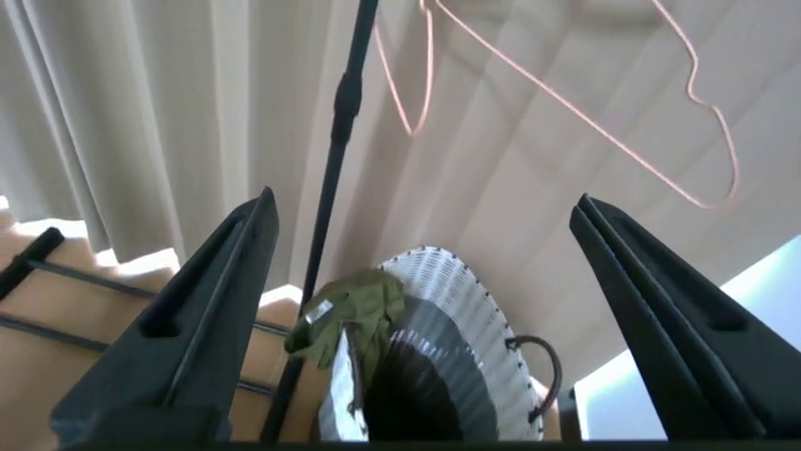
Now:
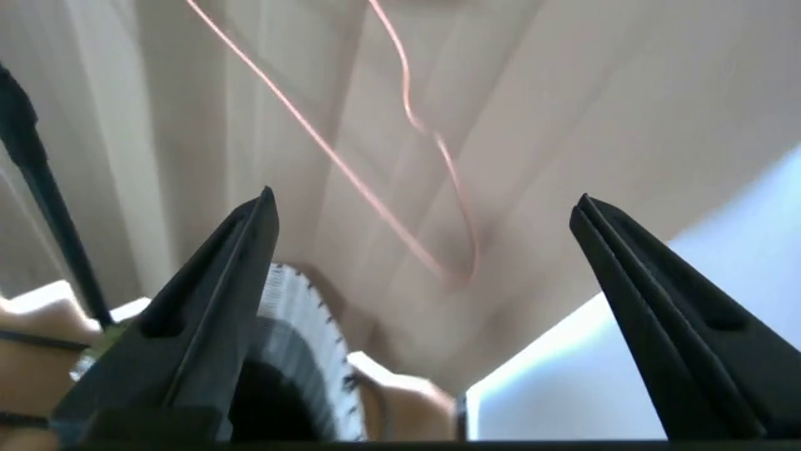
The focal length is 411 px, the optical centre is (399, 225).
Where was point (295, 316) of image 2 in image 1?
[444, 295]
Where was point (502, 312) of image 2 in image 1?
hidden
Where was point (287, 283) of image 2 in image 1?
[442, 265]
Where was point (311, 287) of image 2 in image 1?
[466, 268]
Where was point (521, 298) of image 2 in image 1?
hidden
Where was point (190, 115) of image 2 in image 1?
[398, 116]
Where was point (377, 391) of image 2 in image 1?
hidden
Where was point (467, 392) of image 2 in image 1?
[575, 386]
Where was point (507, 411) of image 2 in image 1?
[621, 395]
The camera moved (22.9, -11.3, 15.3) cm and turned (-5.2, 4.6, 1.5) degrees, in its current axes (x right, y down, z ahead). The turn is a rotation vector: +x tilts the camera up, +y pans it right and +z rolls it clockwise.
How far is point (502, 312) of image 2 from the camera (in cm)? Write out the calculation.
In image 1: hidden, so can't triangulate
Estimated depth ≈ 83.0 cm
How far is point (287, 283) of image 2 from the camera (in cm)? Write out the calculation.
In image 1: (442, 265)
Lens distortion: small
With the camera's turn undone = (442, 265) rotated by (5.2, -4.6, -1.5) degrees = (409, 227)
Parallax in x = 409 − 287 = 122 px
Pixels from centre = 409 − 399 = 10 px
Depth = (focal length × move right − pixels from centre × move ahead) ÷ parallax = (411 × 22.9 − 10 × 15.3) ÷ 122 = (9411.9 − 153) ÷ 122 = 9258.9 ÷ 122 = 75.9 cm
